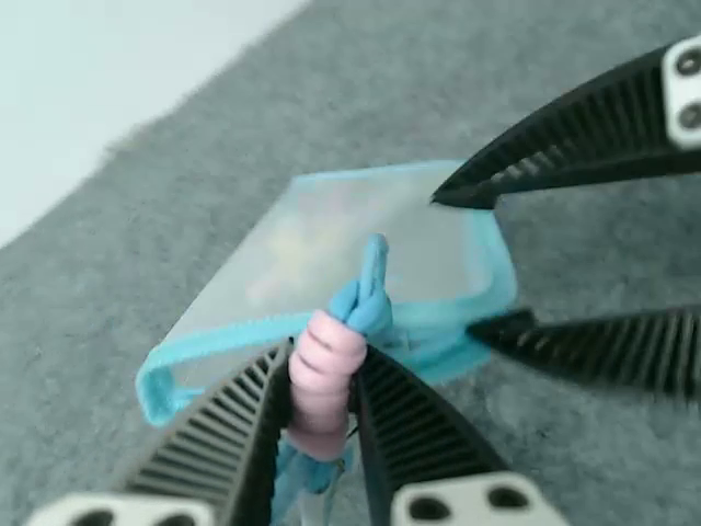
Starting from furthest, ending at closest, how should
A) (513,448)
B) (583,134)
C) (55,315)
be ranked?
(55,315) > (513,448) > (583,134)

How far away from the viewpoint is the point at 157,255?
1.206ft

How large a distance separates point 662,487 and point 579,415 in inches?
1.56

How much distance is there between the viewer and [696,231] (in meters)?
0.239

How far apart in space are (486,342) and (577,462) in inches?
4.31

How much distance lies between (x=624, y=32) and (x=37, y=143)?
464 millimetres

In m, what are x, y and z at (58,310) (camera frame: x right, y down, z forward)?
(-0.220, 0.034, 0.376)

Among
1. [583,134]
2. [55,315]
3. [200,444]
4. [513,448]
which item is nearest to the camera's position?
[200,444]

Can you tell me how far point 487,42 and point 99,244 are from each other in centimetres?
33.1

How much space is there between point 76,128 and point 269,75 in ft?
0.607

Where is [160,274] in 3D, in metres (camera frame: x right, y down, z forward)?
(-0.136, 0.006, 0.357)

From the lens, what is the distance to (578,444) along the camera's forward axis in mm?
218

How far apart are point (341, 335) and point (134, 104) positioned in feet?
1.434

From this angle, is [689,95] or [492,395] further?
[492,395]

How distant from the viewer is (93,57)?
0.425 meters

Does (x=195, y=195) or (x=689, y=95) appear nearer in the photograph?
(x=689, y=95)

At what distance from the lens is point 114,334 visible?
0.345 metres

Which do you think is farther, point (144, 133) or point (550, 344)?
point (144, 133)

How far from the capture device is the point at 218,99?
0.430 metres

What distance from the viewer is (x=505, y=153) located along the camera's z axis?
0.434 ft

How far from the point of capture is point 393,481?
80 mm

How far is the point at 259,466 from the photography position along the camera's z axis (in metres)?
0.090

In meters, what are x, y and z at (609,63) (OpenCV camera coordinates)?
(0.157, -0.123, 0.299)
